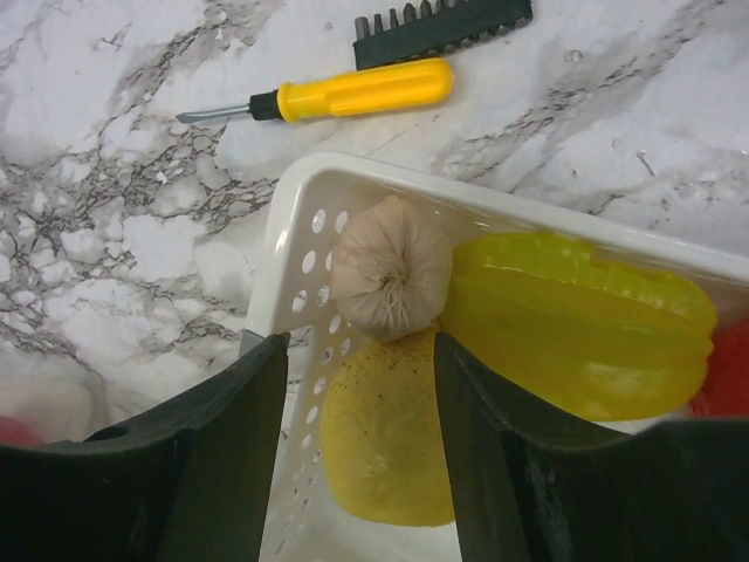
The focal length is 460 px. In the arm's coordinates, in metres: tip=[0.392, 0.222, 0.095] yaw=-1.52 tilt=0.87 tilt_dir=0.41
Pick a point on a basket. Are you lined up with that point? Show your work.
Basket: at (329, 186)
Spot straight below the gripper: (376, 336)
Error right in the image ≈ -0.008 m
Error up in the image ≈ 0.050 m
Image right, in the arm's axes = (cos(yaw), sin(yaw)) = (cos(-1.52), sin(-1.52)) = (0.051, -0.999)
Image up, in the arm's axes = (-sin(yaw), cos(yaw)) = (0.999, 0.051)
Move = error right × image right + error up × image up = -0.008 × (0.051, -0.999) + 0.050 × (0.999, 0.051) = (0.050, 0.011) m
Goal = tip + move = (0.392, 0.222) + (0.050, 0.011) = (0.442, 0.233) m
Length of the move = √(0.050² + 0.011²) = 0.051 m
Lined up (within 0.02 m)? 0.051 ≥ 0.02, so no
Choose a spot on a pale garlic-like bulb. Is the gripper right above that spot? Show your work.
Pale garlic-like bulb: at (391, 264)
Spot straight below the gripper: (376, 336)
Error right in the image ≈ 0.008 m
Error up in the image ≈ 0.026 m
Image right, in the arm's axes = (cos(yaw), sin(yaw)) = (cos(-1.52), sin(-1.52)) = (0.051, -0.999)
Image up, in the arm's axes = (-sin(yaw), cos(yaw)) = (0.999, 0.051)
Move = error right × image right + error up × image up = 0.008 × (0.051, -0.999) + 0.026 × (0.999, 0.051) = (0.026, -0.007) m
Goal = tip + move = (0.392, 0.222) + (0.026, -0.007) = (0.418, 0.215) m
Length of the move = √(0.026² + (-0.007)²) = 0.027 m
Lined up (within 0.02 m)? 0.027 ≥ 0.02, so no
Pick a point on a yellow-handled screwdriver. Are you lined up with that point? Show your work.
Yellow-handled screwdriver: at (419, 82)
Spot straight below the gripper: (376, 336)
Error right in the image ≈ 0.003 m
Error up in the image ≈ 0.101 m
Image right, in the arm's axes = (cos(yaw), sin(yaw)) = (cos(-1.52), sin(-1.52)) = (0.051, -0.999)
Image up, in the arm's axes = (-sin(yaw), cos(yaw)) = (0.999, 0.051)
Move = error right × image right + error up × image up = 0.003 × (0.051, -0.999) + 0.101 × (0.999, 0.051) = (0.101, 0.002) m
Goal = tip + move = (0.392, 0.222) + (0.101, 0.002) = (0.493, 0.224) m
Length of the move = √(0.101² + 0.002²) = 0.101 m
Lined up (within 0.02 m)? 0.101 ≥ 0.02, so no
